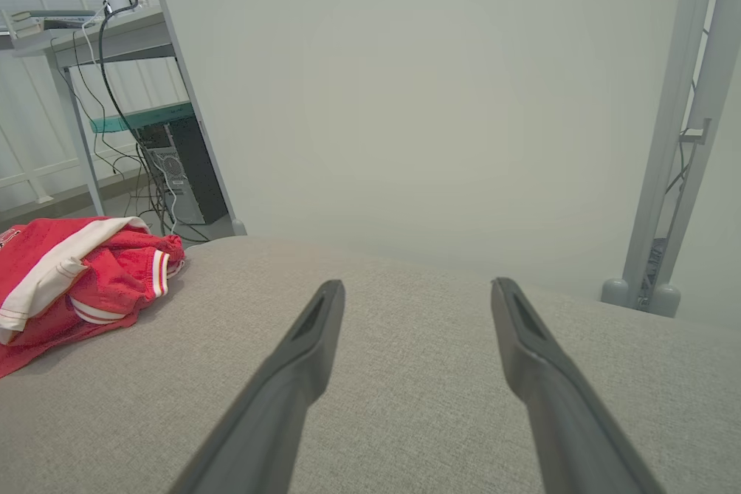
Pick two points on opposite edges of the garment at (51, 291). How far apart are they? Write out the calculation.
True span ≈ 13.0 cm
Opposite edges: (25, 225), (71, 341)
Apparent span = √((71 - 25)² + (341 - 225)²) = 125 px
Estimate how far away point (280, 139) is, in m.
0.82
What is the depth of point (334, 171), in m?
0.80
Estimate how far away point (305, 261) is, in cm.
49.7
